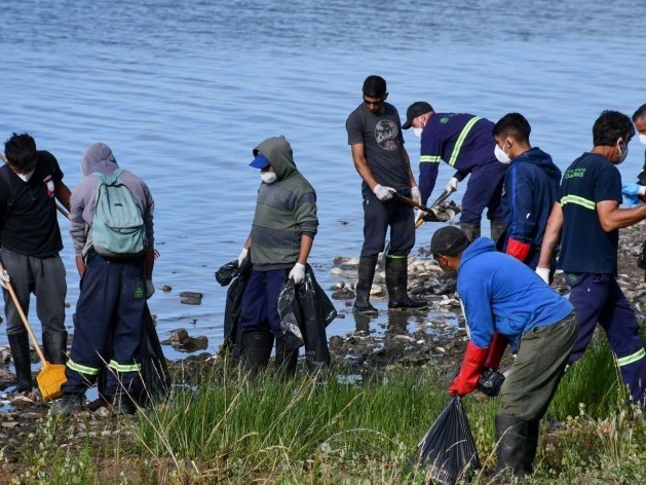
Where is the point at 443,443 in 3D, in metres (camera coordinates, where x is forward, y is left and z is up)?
(13.02, -0.60, -1.01)

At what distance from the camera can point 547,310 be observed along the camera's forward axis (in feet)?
43.5

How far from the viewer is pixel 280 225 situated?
1852cm

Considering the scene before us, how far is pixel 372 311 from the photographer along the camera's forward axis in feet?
79.8

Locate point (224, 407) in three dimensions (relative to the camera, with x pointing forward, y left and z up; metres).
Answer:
(14.63, 0.56, -0.93)

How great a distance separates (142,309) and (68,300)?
343 inches

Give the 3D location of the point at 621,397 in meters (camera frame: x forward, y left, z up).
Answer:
(16.36, -1.89, -0.98)

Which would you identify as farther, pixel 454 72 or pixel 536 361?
pixel 454 72

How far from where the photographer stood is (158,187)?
37.9m

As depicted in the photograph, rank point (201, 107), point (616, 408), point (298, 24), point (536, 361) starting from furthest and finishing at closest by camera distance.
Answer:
point (298, 24) → point (201, 107) → point (616, 408) → point (536, 361)

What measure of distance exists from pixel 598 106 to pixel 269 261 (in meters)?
35.5

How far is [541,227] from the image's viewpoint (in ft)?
59.7

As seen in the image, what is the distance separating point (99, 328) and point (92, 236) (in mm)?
694

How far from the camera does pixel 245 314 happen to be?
62.0 ft

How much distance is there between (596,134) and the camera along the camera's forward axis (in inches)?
642

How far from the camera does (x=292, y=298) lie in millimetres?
18313

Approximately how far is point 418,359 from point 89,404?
379cm

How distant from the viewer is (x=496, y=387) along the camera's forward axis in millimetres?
13124

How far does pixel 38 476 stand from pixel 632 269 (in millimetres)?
15556

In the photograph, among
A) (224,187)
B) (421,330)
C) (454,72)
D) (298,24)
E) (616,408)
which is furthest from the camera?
(298,24)

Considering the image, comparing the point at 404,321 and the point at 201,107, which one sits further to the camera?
the point at 201,107

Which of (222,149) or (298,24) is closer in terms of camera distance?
(222,149)

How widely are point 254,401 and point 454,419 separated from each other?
2093 mm
